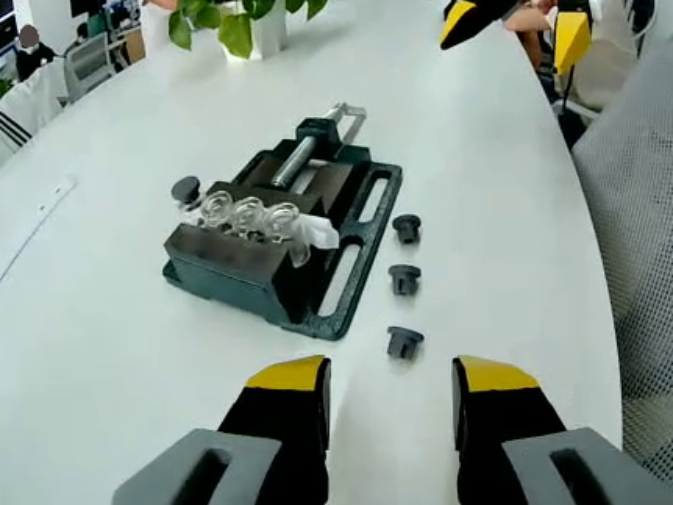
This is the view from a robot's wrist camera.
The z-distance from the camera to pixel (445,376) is 15.7 cm.
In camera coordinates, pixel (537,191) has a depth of 23.6 cm.
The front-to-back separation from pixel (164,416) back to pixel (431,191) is 9.4 cm.
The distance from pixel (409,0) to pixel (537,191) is 127.1 cm.
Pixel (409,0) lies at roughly 104.6 cm from the camera.
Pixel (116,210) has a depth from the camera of 29.1 cm.
